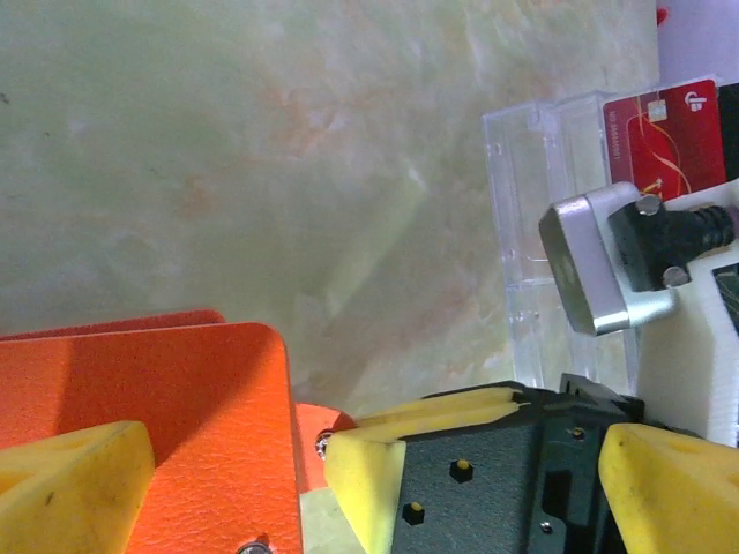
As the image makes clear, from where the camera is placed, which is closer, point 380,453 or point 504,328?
point 380,453

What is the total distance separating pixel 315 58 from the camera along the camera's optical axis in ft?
0.580

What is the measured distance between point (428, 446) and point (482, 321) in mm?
138

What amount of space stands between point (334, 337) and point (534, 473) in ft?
0.287

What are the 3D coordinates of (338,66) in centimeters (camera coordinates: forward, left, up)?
(18.5, 1.3, 8.6)

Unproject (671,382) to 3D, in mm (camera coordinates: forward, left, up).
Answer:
(125, -84, -29)

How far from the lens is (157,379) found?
0.319 ft

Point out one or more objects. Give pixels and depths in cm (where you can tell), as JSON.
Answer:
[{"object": "red credit card", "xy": [664, 139], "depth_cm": 25.0}, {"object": "clear plastic case", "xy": [531, 231]}]

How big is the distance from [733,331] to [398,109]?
15.4 cm

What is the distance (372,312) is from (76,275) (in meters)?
0.107

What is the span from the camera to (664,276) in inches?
4.55

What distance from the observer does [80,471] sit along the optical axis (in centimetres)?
7.2

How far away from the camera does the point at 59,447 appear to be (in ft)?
0.250

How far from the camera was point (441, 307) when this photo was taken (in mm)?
222

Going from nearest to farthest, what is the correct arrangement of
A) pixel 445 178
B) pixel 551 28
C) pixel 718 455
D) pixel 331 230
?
pixel 718 455
pixel 331 230
pixel 445 178
pixel 551 28

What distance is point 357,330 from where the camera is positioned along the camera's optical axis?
0.183 m

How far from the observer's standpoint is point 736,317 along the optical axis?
0.110 metres

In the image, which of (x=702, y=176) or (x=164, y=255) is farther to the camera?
(x=702, y=176)
